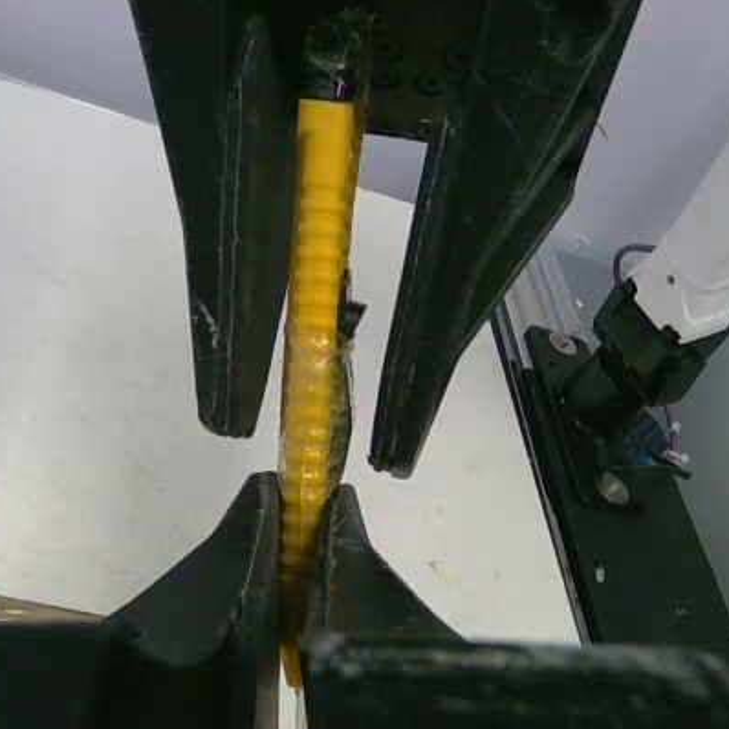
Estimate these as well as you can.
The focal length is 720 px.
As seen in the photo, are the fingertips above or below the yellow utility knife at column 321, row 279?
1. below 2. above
1
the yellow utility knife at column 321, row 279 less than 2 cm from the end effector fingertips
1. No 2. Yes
1
